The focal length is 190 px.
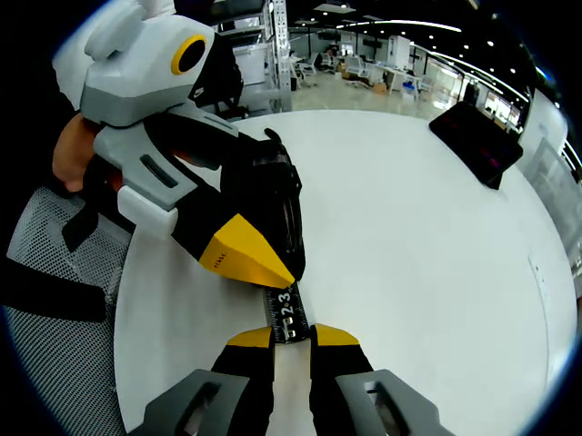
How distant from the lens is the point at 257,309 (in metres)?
0.132

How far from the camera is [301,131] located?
0.295 meters

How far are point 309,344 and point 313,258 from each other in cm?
6.7

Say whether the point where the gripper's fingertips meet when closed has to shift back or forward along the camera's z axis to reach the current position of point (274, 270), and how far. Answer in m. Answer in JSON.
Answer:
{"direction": "back", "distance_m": 0.021}

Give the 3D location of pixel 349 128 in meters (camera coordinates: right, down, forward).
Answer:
(0.094, -0.171, 0.282)

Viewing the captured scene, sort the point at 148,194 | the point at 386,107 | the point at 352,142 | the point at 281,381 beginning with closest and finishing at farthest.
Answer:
the point at 148,194 < the point at 281,381 < the point at 352,142 < the point at 386,107

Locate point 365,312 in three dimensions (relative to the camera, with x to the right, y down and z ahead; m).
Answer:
(0.052, 0.060, 0.125)

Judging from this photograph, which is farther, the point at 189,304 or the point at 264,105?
the point at 264,105

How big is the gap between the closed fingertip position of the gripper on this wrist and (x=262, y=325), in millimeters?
27

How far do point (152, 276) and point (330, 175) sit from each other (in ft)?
0.711

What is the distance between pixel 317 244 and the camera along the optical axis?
6.27 inches

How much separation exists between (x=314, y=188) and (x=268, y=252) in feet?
0.366

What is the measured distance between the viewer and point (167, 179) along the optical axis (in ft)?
0.293

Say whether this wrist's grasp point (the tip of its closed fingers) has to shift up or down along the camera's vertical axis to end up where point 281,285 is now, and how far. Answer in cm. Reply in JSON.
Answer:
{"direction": "up", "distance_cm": 2.9}

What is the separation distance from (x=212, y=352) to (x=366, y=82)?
4.567 metres

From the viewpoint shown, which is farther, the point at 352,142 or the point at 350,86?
the point at 350,86

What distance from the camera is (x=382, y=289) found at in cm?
13.3

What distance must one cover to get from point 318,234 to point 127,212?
0.143m

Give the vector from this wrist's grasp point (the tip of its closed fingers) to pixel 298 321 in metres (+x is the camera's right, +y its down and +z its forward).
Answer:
(-0.001, -0.007, -0.018)

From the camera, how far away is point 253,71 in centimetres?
81.7

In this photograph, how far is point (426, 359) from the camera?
0.313 ft

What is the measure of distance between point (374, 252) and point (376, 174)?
0.337 ft

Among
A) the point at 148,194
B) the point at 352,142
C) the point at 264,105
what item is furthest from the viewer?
the point at 264,105

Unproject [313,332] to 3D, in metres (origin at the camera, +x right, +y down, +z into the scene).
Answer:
(0.011, 0.058, 0.097)

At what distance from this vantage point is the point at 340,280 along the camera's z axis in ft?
0.461

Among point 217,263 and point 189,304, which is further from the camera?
point 189,304

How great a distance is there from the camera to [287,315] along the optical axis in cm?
10.9
